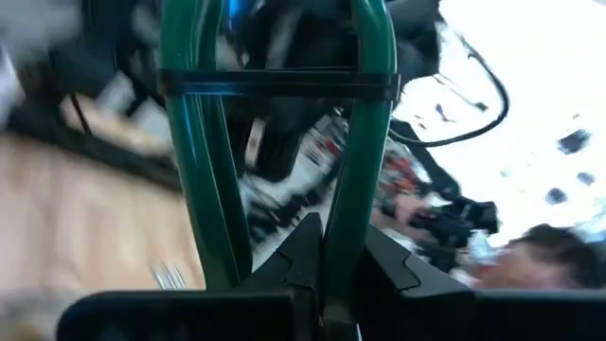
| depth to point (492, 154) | 219.6cm |
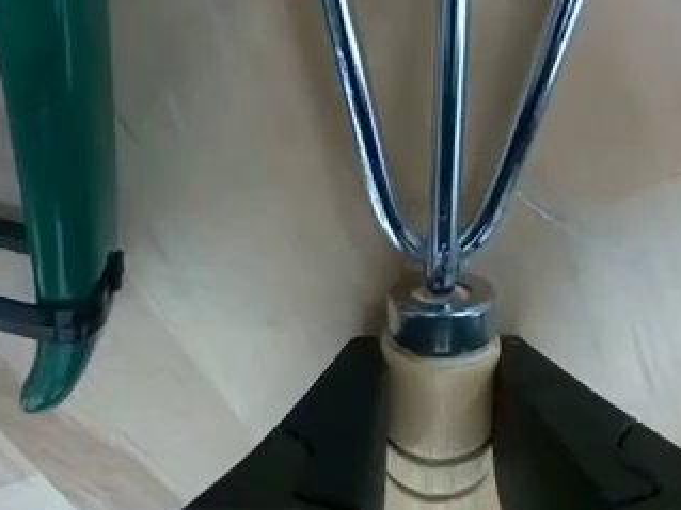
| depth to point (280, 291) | 10.1cm |
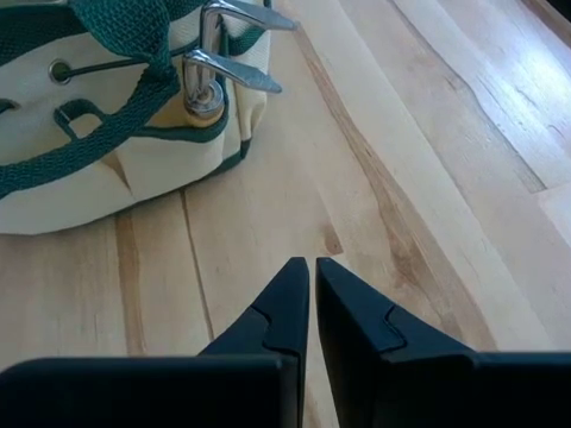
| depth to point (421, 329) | 6.8cm |
